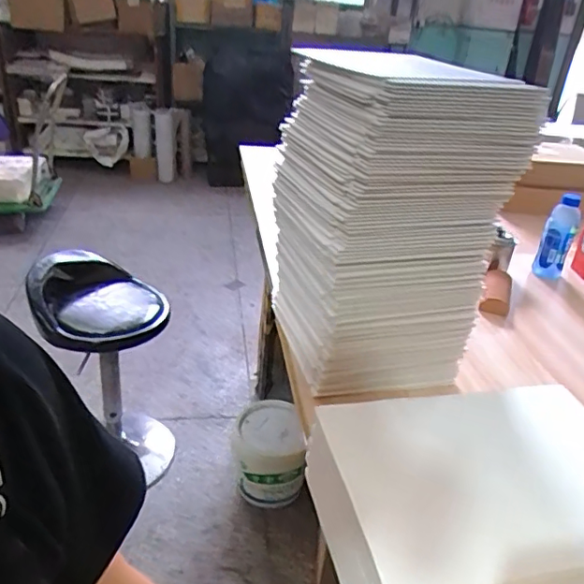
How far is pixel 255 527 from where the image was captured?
1566 mm

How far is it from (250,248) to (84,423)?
2663mm

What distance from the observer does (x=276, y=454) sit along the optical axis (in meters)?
1.575

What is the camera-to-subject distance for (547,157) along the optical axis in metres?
1.639

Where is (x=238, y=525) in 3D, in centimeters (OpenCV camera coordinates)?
(-15.4, 66.9, 156.6)

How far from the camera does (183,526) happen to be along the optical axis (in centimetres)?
154.5

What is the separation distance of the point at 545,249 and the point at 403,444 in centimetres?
83.4

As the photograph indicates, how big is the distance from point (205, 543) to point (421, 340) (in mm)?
989

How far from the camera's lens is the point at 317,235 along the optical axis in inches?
32.09

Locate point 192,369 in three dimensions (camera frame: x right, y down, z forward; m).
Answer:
(-0.395, 0.306, 2.163)

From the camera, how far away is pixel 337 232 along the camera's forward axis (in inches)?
30.57

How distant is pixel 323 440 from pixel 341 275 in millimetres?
232

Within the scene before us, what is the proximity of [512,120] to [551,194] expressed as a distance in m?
1.038

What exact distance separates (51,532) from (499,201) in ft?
2.409

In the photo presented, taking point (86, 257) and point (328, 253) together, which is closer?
point (328, 253)

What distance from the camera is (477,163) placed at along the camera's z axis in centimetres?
75.8

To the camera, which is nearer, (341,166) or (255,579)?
(341,166)

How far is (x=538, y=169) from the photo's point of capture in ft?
5.446

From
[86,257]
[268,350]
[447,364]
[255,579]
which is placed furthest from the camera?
[268,350]

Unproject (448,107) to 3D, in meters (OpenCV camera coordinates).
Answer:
(0.199, -0.234, 0.693)

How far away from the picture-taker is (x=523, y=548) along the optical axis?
53.8cm

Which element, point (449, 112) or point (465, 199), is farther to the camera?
point (465, 199)

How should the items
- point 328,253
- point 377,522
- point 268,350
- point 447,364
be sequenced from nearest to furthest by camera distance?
point 377,522, point 328,253, point 447,364, point 268,350
